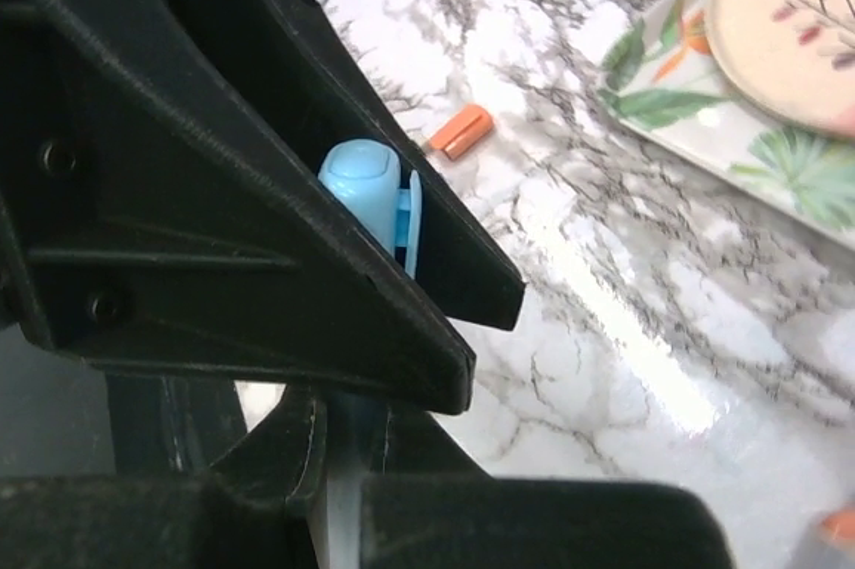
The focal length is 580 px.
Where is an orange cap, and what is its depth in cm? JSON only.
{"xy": [463, 129], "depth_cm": 40.3}
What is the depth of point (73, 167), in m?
0.10
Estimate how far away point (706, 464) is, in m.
0.28
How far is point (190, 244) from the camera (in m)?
0.10
